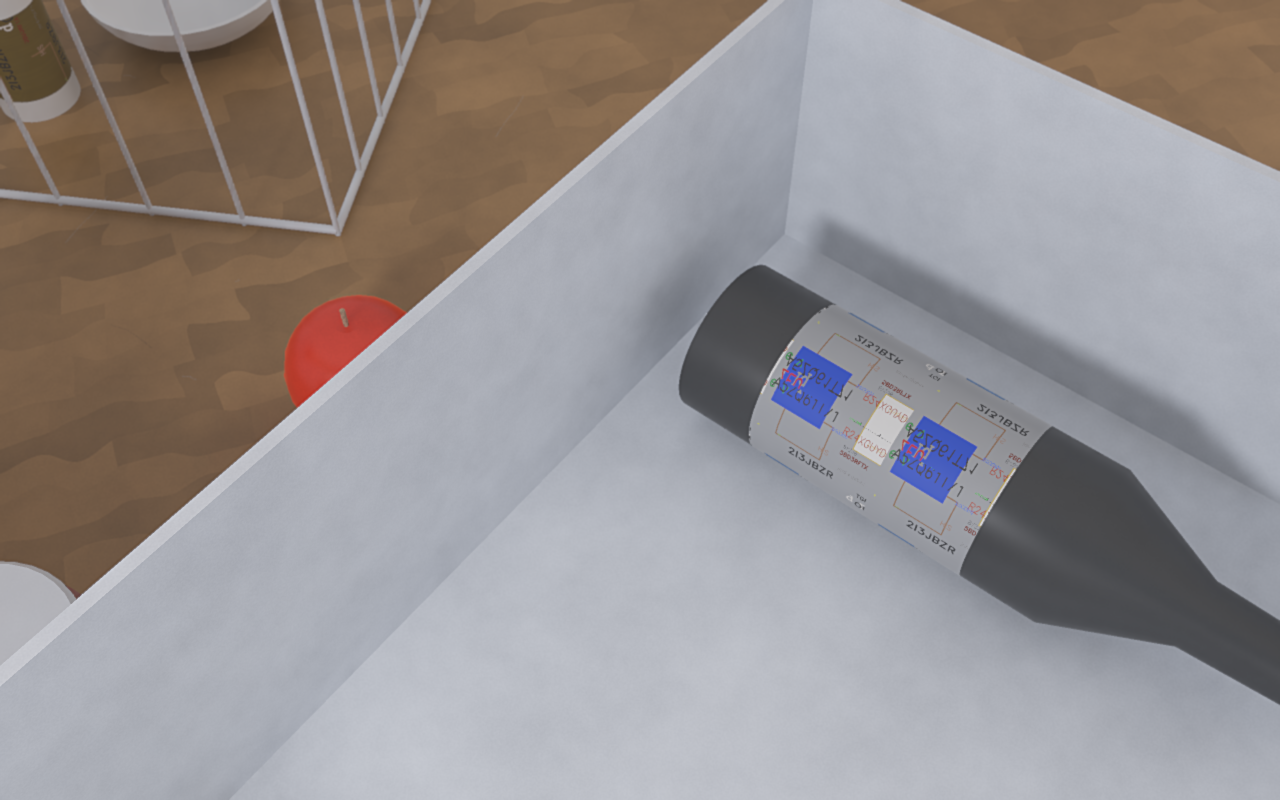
the surface at (1266, 152) camera depth ... 754 millimetres
the surface at (743, 13) z distance from camera ... 831 millimetres
distance the surface at (743, 13) to the surface at (883, 688) ... 459 millimetres
